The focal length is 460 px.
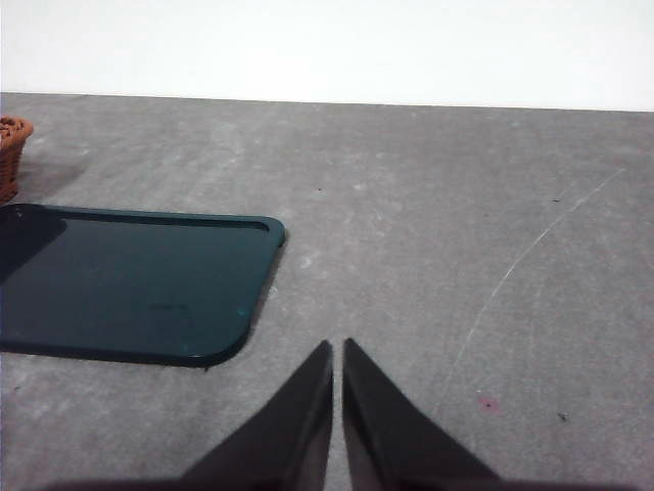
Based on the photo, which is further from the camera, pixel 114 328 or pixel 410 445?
pixel 114 328

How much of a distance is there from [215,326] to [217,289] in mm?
38

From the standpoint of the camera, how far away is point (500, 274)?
0.344m

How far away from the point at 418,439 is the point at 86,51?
2.664 ft

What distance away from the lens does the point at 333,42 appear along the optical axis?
2.156 ft

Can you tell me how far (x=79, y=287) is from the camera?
1.075ft

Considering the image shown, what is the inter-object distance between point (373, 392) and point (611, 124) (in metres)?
0.668

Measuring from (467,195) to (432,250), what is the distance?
107 mm

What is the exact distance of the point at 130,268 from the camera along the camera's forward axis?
0.347 metres

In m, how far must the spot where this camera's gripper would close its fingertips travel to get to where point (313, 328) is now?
0.175

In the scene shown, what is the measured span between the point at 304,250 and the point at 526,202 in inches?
8.74

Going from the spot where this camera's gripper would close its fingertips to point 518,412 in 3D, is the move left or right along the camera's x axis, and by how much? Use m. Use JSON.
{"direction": "right", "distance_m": 0.095}

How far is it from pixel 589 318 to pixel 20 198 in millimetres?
500

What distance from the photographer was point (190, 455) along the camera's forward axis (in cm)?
22.4

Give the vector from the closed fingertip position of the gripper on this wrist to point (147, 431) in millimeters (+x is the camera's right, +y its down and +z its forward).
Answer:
(-96, 65, 112)

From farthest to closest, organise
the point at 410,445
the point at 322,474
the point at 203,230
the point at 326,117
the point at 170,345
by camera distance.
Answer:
1. the point at 326,117
2. the point at 203,230
3. the point at 170,345
4. the point at 322,474
5. the point at 410,445

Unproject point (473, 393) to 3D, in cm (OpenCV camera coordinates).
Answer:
(7.6, 8.2, 25.4)

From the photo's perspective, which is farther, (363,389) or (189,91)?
(189,91)

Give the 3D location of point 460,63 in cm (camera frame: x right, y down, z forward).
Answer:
(17.6, -25.4, 65.3)

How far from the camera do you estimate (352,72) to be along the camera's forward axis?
0.676 metres

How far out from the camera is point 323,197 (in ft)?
1.465

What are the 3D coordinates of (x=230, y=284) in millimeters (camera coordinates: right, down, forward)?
(-75, 29, 329)

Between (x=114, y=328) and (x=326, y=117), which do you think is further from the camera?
(x=326, y=117)

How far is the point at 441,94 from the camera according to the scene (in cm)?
67.7

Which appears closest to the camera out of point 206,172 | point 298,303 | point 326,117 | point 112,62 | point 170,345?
point 170,345

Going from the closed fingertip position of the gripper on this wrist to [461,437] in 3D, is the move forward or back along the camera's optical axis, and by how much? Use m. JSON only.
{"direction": "forward", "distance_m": 0.108}

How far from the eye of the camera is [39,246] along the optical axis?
14.70 inches
